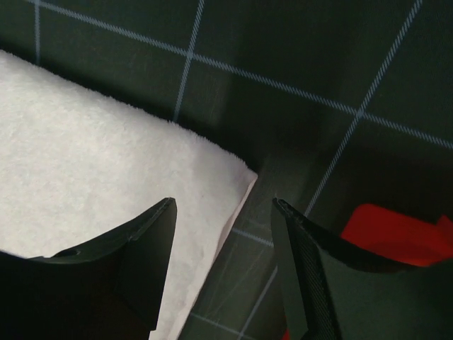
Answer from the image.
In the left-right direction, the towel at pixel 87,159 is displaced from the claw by 9.9 cm left.
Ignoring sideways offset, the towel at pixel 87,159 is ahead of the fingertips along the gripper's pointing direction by 5.1 cm.
